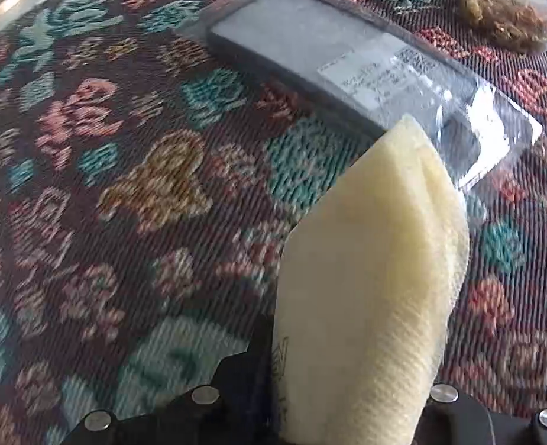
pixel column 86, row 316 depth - 14.7 cm
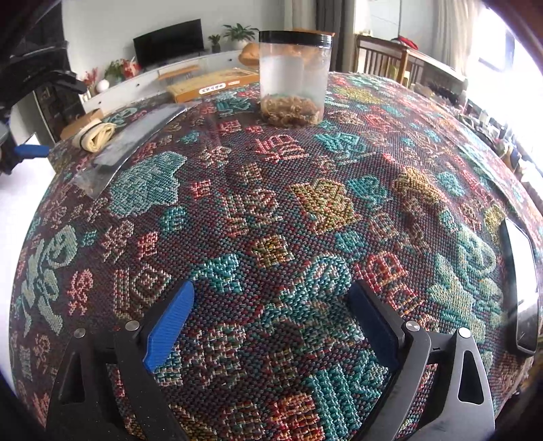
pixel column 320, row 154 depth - 19.5 cm
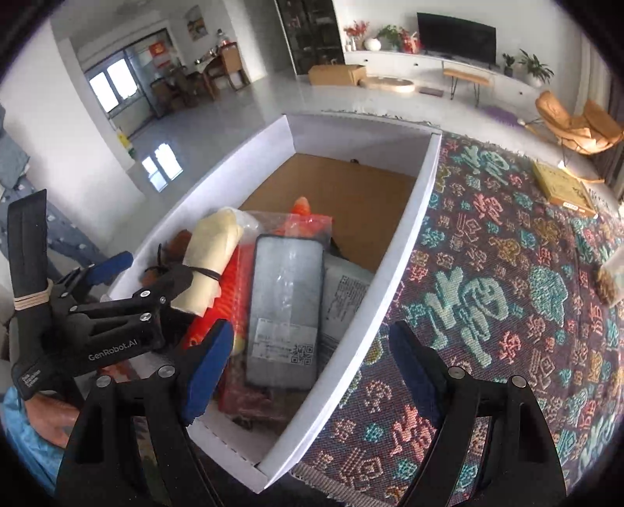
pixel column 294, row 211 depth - 30.3 cm
